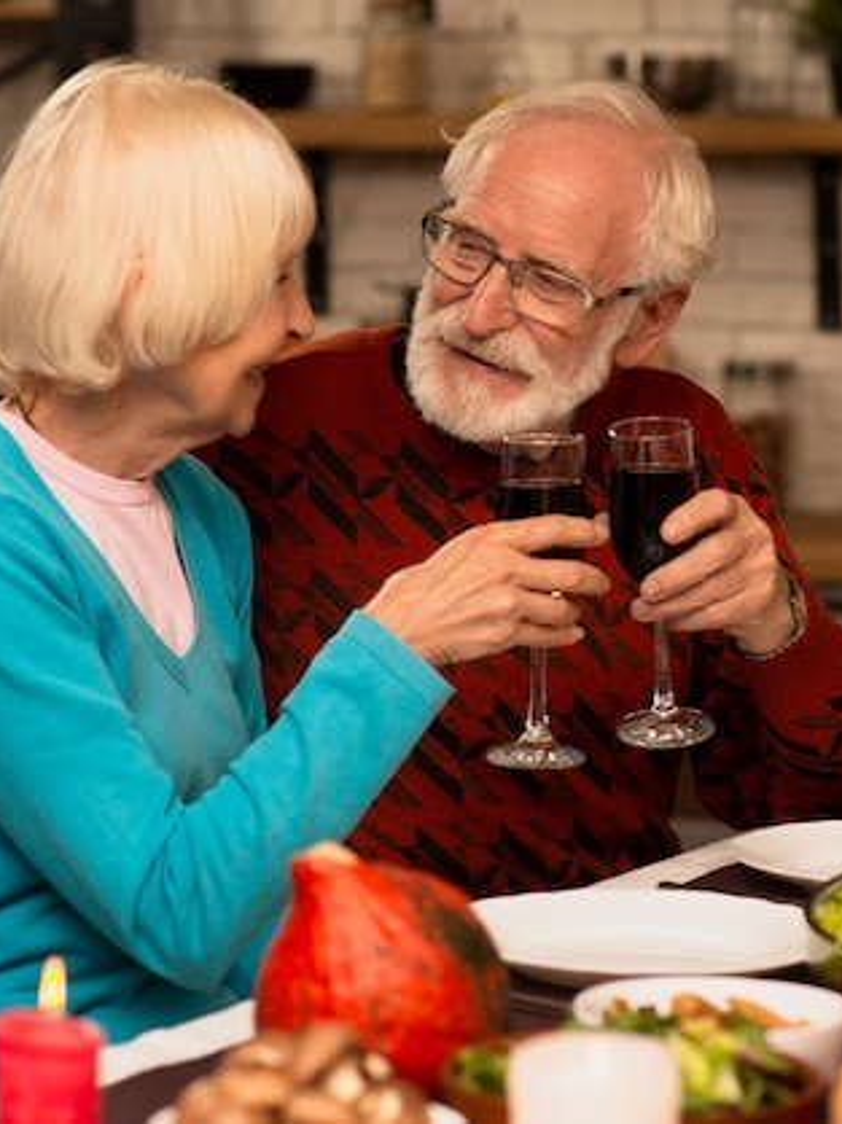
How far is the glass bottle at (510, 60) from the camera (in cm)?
489.5
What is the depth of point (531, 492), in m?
2.090
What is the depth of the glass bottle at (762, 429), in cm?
484.0
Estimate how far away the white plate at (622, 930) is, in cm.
184.0
